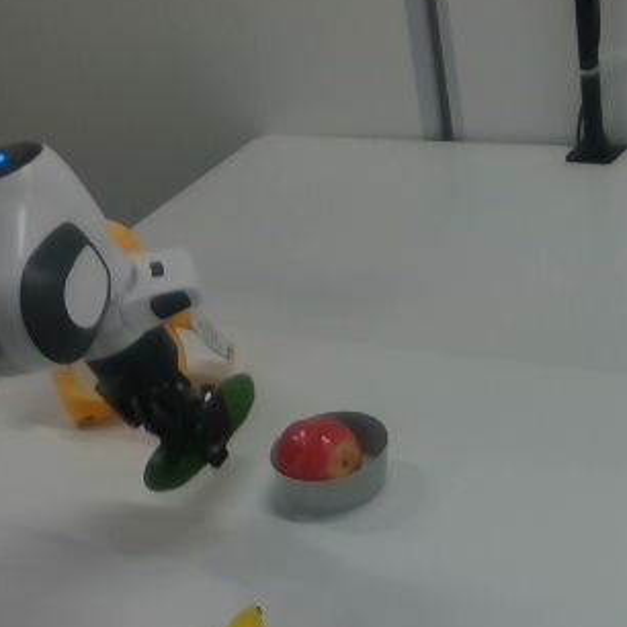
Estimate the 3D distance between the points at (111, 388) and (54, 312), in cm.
18.5
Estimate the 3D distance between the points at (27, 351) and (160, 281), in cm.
15.8
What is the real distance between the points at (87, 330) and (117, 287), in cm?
9.3
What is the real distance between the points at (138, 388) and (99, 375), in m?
0.035
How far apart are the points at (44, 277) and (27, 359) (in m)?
0.062
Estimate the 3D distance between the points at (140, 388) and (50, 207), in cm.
19.5
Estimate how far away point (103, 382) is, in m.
1.083
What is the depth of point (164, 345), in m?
1.083
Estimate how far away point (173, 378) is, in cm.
109.5
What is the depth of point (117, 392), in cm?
108.6
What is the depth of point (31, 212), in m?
0.930
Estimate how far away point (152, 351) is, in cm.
107.1
